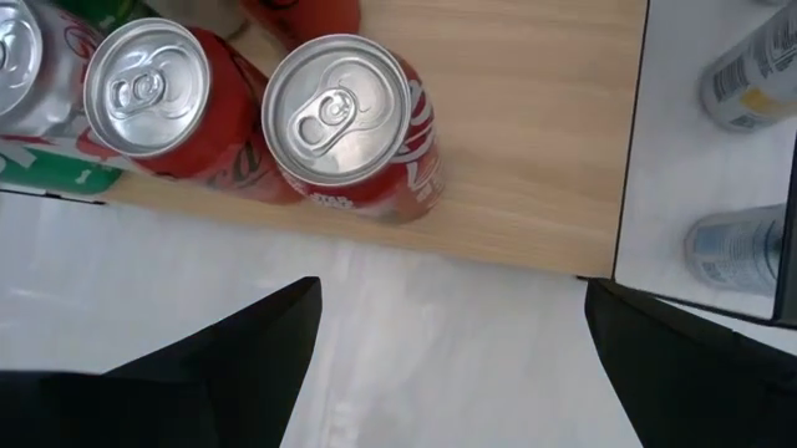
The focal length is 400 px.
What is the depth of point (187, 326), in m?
0.32
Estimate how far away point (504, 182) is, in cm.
24.6
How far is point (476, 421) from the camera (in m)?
0.28
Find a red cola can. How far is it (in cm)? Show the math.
Position in the image: (176, 88)
Edges: (182, 180), (219, 37)
Apparent size = sqrt((219 - 182)^2 + (180 - 37)^2) = 148 px
Actual size: about 5.9 cm
Depth = focal length * actual size / apparent size = 400 * 5.9 / 148 = 15.9 cm
